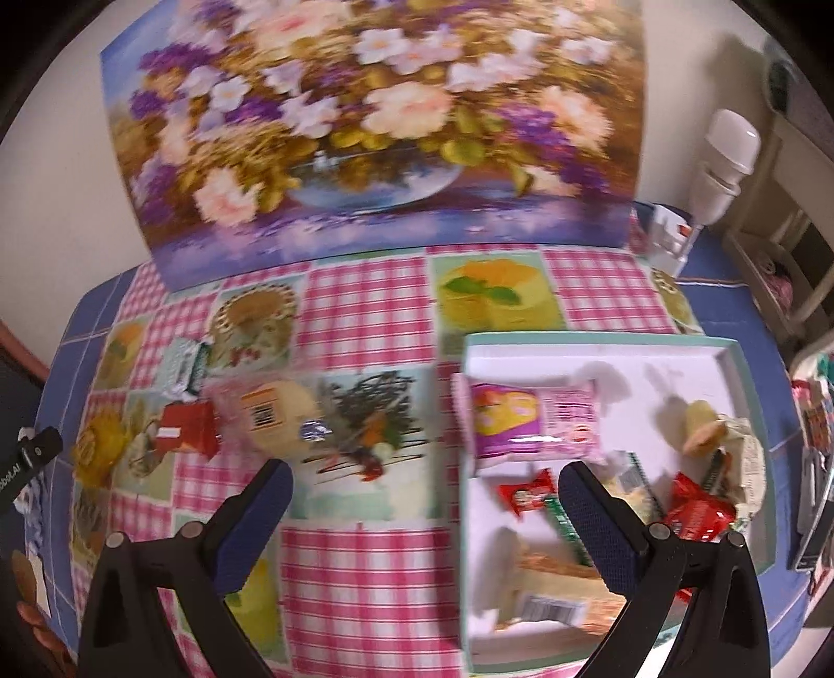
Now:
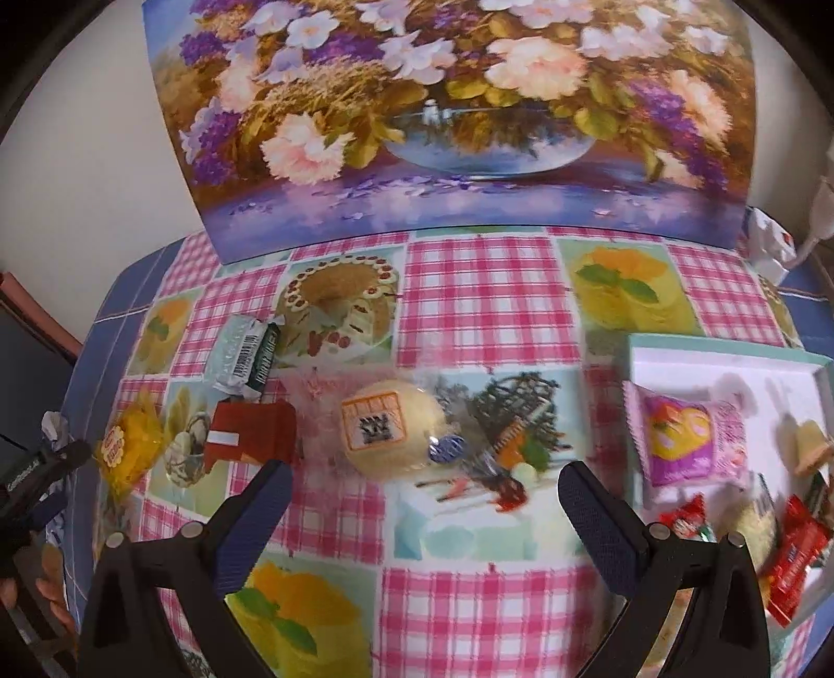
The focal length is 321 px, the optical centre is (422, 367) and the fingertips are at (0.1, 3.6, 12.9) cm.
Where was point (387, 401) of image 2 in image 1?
[269, 395]
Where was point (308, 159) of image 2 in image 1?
[230, 206]
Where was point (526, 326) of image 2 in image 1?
[393, 334]
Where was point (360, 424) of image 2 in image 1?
[252, 413]
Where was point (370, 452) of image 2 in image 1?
[261, 434]
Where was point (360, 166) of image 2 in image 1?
[269, 210]
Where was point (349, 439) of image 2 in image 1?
[246, 425]
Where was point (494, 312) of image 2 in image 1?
[369, 325]
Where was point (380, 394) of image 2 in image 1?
[264, 390]
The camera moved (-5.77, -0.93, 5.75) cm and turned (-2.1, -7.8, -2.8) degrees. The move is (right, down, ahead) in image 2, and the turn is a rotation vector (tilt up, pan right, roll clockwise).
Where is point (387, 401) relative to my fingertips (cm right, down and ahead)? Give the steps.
In image 1: (269, 395)
Lens distortion: too large to triangulate
Estimated depth ≈ 15.1 cm
Right of the camera = (x - centre x) * depth / focal length = (387 - 422) * 15.1 / 321 = -1.6 cm
Down from the camera = (y - centre y) * depth / focal length = (401 - 367) * 15.1 / 321 = 1.6 cm
Offset = (right, down, depth) - fingertips = (-1.6, 1.6, 15.1) - (0.1, 3.6, 12.9) = (-1.7, -2.0, 2.2) cm
If I closed now, would that point be between the fingertips? no
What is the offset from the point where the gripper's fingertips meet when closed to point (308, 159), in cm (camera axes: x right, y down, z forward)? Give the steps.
In image 1: (230, 206)
Lens distortion: too large to triangulate
Estimated depth ≈ 22.1 cm
Right of the camera ≈ -9.8 cm
Down from the camera ≈ -17.9 cm
Offset = (right, down, depth) - fingertips = (-9.8, -17.9, 22.1) - (0.1, 3.6, 12.9) = (-9.9, -21.5, 9.2) cm
If I closed now, would that point be between the fingertips? no
